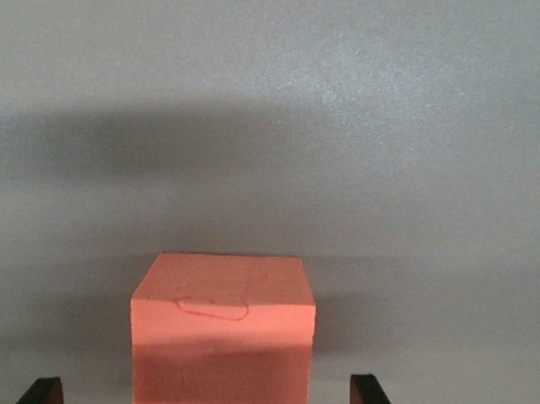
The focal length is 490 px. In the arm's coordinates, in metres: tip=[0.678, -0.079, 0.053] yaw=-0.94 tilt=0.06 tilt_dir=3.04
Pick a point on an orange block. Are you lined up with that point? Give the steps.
Orange block: pixel (220, 324)
Going straight down, the gripper lands at: (209, 373)
Error right in the picture: about 0.004 m
Error up in the picture: about 0.018 m
Picture right, in the arm's axes = (cos(yaw), sin(yaw)) = (cos(-0.94), sin(-0.94)) = (0.590, -0.808)
Picture up, in the arm's axes = (-sin(yaw), cos(yaw)) = (0.808, 0.590)
Move = error right * picture right + error up * picture up = 0.004 * (0.590, -0.808) + 0.018 * (0.808, 0.590) = (0.017, 0.007) m
New position = tip + move = (0.678, -0.079) + (0.017, 0.007) = (0.695, -0.072) m
Length of the move = sqrt(0.017^2 + 0.007^2) = 0.018 m
Lined up (within 0.02 m)? 0.018 < 0.02, so yes
